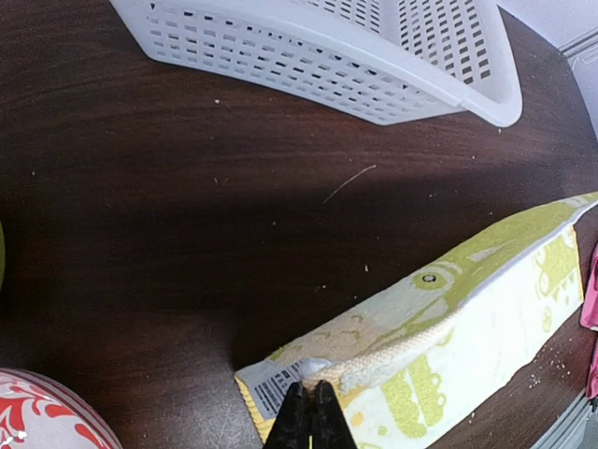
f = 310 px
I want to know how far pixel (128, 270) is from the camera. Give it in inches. roughly 6.3 in
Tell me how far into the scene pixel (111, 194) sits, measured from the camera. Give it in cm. roughly 16.0 cm
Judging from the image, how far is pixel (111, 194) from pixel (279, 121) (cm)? roughly 12.0 cm
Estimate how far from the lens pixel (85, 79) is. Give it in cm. roughly 15.8 cm
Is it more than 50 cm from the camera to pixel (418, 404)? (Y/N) N
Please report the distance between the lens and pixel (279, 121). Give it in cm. roughly 20.6 cm
